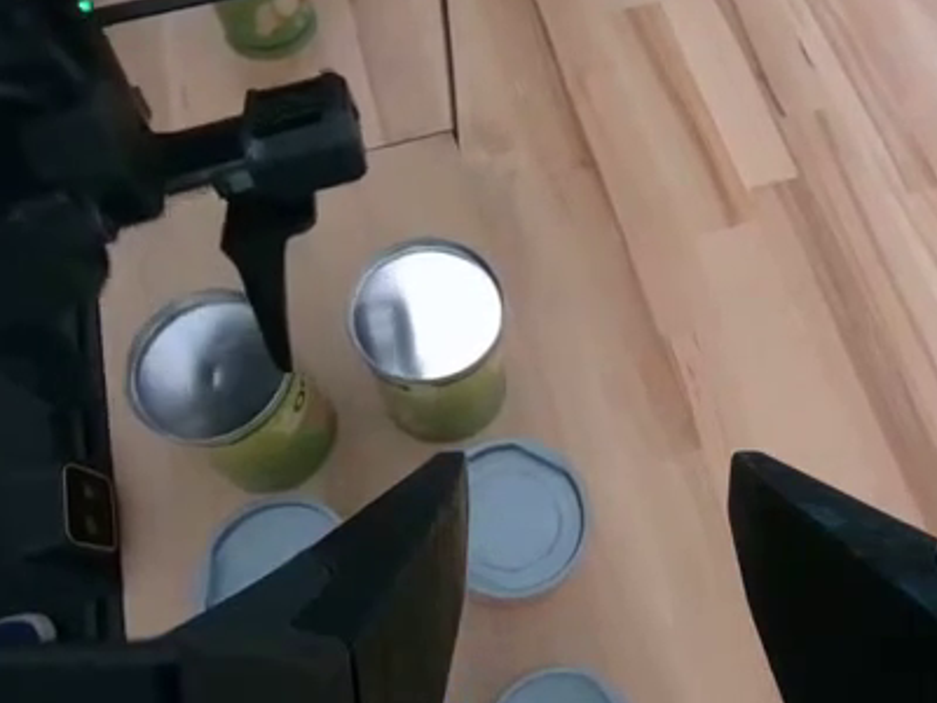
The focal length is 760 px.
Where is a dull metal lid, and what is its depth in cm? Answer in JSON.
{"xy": [427, 301], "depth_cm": 33.1}
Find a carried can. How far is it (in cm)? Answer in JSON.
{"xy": [270, 15], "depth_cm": 52.5}
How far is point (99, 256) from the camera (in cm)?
18.1
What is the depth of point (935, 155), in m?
0.544
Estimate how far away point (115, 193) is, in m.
0.190
